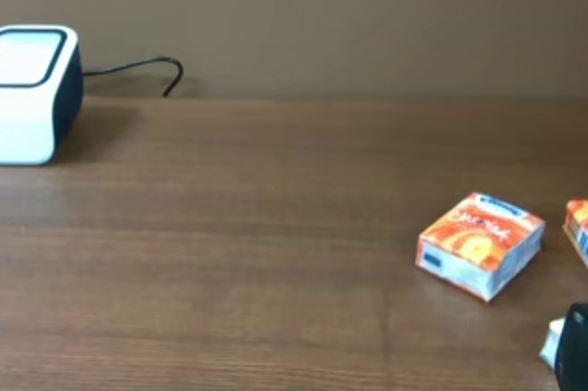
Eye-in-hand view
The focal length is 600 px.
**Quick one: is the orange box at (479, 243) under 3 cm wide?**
no

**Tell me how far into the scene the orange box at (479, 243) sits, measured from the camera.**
36.7 cm

